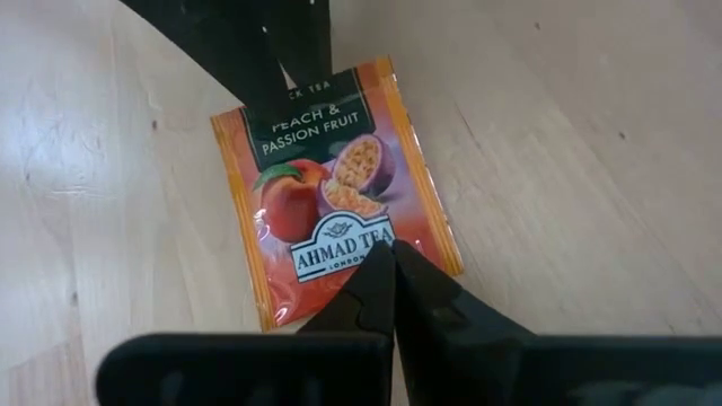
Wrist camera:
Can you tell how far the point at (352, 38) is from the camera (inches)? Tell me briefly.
The depth of the point at (352, 38) is 5.4 in.
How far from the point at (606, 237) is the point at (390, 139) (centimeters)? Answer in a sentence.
The vector from the point at (390, 139) to the point at (606, 237) has a length of 6.7 cm.
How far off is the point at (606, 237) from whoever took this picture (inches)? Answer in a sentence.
The z-distance from the camera to the point at (606, 237) is 3.9 in.
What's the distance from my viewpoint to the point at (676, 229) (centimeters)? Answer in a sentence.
Along the camera's viewing axis, the point at (676, 229) is 9.5 cm out.
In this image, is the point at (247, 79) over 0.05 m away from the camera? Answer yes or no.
yes
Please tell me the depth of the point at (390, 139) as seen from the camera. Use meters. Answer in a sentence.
The point at (390, 139) has a depth from the camera of 0.116 m.
